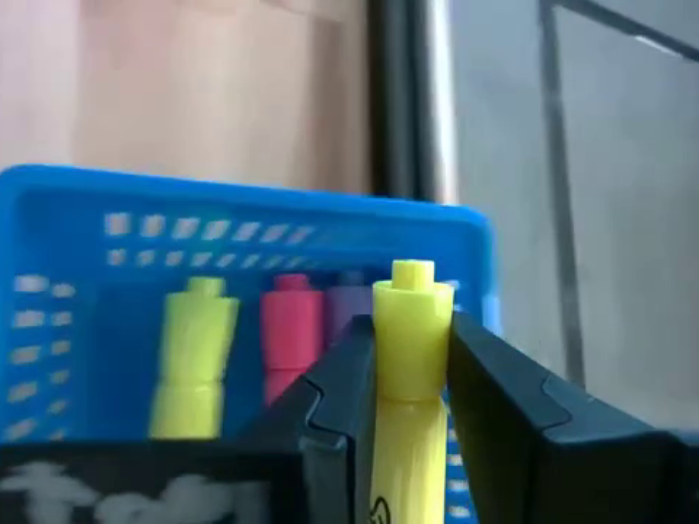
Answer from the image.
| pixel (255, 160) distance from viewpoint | 16.3 cm |
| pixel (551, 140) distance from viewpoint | 141.3 cm |
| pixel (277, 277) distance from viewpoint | 14.4 cm |
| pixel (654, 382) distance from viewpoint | 150.8 cm |
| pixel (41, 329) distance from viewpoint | 10.2 cm |
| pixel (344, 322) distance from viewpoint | 14.9 cm |
